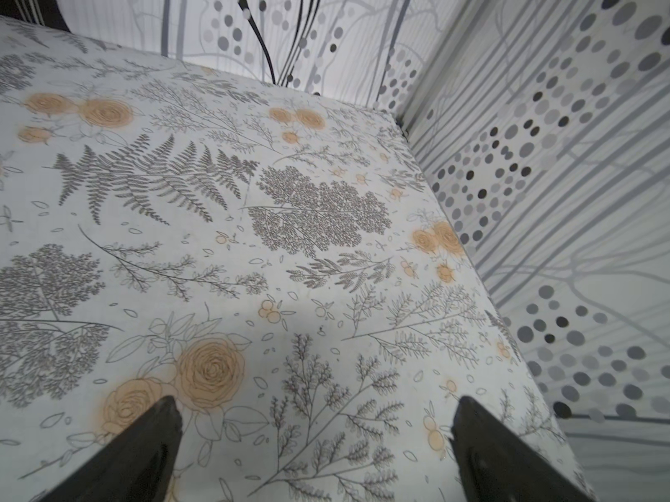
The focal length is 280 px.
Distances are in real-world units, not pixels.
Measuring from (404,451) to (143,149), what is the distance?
0.972ft

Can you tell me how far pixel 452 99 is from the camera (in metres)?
0.43

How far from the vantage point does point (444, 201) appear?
44.1cm

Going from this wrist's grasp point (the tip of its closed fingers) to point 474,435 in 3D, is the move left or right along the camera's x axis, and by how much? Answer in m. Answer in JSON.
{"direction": "right", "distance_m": 0.047}

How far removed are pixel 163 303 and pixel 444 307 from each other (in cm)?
23.3

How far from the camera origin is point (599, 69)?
28.8 centimetres

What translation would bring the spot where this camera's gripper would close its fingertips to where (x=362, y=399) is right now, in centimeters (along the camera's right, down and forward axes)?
(2.4, 4.4, 9.8)

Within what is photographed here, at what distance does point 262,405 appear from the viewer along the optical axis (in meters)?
0.17

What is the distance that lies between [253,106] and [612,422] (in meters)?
0.47

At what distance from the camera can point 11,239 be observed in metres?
0.16

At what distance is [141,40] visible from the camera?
0.33 m

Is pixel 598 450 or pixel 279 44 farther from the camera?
pixel 279 44

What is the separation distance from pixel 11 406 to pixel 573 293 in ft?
1.44

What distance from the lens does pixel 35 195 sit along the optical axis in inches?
6.98

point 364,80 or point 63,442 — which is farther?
point 364,80

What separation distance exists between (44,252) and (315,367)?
18.5 cm

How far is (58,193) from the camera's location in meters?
0.18

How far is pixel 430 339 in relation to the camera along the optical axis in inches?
9.58

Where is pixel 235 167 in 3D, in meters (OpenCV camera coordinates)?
(-0.095, -0.074, 0.262)

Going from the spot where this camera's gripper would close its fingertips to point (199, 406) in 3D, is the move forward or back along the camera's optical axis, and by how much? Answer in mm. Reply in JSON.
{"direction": "forward", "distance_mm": 58}

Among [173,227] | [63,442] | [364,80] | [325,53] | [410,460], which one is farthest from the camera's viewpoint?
[364,80]

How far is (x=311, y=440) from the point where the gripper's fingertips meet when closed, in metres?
0.09

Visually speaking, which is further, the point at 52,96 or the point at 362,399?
the point at 52,96

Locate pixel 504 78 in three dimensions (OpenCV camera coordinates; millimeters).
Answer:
(210, -201, 366)

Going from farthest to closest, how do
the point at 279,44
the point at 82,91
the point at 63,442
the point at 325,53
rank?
the point at 325,53
the point at 279,44
the point at 82,91
the point at 63,442

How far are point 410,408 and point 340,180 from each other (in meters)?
0.21

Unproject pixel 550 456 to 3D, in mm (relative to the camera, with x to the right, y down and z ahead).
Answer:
(164, 146, 226)
